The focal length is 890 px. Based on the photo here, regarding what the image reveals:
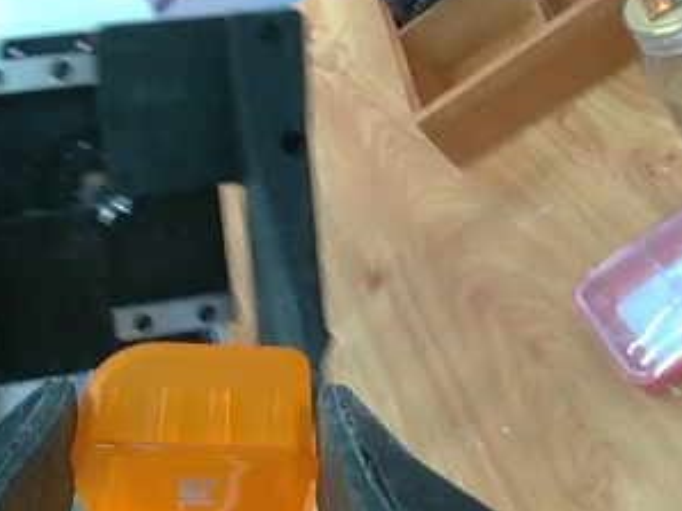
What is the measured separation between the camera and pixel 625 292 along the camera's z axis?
42.5cm

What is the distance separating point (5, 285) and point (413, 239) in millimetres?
329

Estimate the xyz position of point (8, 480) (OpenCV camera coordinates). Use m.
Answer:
(-0.038, 0.025, 0.096)

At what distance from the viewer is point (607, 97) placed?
0.511 meters

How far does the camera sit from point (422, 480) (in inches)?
3.96

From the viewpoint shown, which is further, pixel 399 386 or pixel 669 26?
pixel 399 386

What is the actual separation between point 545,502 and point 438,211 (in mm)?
200

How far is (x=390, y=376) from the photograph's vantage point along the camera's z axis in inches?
19.72

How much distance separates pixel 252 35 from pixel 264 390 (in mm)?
134

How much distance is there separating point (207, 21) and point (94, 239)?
0.070 metres

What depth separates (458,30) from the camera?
58.1 cm

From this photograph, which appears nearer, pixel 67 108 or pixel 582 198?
pixel 67 108

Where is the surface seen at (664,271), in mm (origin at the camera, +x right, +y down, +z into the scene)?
(144, 8, 419)

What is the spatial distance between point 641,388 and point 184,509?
12.12 inches

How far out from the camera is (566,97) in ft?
1.730

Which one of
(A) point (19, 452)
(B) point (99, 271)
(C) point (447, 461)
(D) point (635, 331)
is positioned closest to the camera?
(A) point (19, 452)

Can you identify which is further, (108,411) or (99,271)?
(99,271)

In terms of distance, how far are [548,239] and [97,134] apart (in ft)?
0.943

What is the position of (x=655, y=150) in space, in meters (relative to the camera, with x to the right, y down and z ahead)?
(0.157, -0.053, 0.472)

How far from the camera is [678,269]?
416mm

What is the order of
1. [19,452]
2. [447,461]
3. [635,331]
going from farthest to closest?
[447,461] → [635,331] → [19,452]

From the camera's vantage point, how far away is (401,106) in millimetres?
622

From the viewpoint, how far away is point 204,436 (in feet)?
0.446
